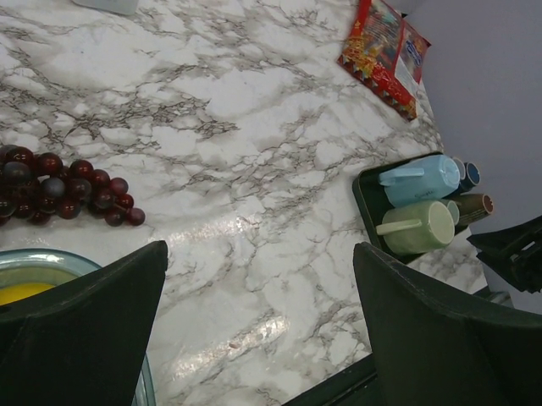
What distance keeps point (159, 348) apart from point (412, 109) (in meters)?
0.656

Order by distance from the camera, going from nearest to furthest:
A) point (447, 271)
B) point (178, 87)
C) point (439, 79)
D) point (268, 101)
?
point (178, 87), point (268, 101), point (447, 271), point (439, 79)

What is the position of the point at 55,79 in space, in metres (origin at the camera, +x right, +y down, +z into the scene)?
(-0.243, -0.143, 0.367)

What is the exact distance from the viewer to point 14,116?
0.337 meters

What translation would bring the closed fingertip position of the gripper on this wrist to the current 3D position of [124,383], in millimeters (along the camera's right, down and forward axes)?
(-43, 39, -42)

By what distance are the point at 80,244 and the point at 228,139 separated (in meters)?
0.232

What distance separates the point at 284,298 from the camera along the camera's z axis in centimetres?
45.8

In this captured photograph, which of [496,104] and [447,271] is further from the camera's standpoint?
[496,104]

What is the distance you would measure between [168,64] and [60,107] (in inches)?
5.93

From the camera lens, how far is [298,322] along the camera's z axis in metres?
0.460

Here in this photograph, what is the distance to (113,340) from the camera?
10.0 cm

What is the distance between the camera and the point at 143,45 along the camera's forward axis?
1.425ft

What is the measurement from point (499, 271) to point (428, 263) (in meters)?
0.136

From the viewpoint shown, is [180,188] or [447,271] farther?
[447,271]

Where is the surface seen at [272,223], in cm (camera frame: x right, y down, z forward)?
(-0.1, 2.4, 47.6)

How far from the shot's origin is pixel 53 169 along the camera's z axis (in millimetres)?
294

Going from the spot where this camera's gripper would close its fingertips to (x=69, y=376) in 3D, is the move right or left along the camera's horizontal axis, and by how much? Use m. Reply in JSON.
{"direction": "left", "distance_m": 0.043}

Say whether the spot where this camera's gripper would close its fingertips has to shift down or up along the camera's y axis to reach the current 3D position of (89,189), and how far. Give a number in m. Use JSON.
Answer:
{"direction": "up", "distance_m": 0.036}

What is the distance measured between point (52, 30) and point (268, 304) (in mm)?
421

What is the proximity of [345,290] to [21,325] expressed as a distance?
49.6 centimetres

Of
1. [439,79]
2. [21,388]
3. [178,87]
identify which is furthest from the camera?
[439,79]

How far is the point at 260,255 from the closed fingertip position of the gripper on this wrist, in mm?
308

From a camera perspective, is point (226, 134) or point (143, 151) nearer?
point (143, 151)

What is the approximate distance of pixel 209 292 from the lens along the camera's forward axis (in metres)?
0.404

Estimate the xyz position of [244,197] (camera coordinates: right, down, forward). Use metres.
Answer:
(-0.040, -0.013, 0.461)

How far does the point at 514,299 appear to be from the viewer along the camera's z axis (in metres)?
0.763

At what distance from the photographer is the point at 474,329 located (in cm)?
6.0
